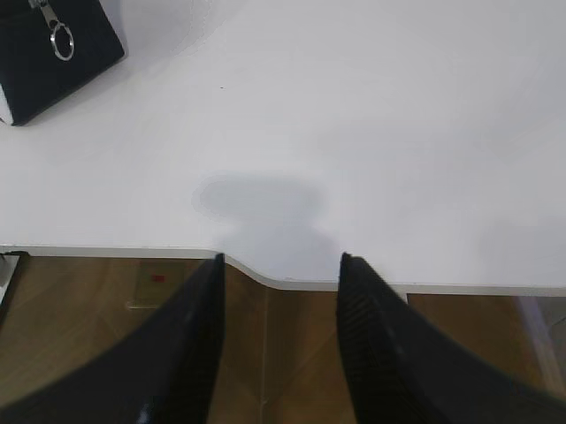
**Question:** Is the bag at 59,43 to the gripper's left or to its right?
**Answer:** left

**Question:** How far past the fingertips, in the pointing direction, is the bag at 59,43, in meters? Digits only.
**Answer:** 0.297

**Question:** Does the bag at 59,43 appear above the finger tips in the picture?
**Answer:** yes

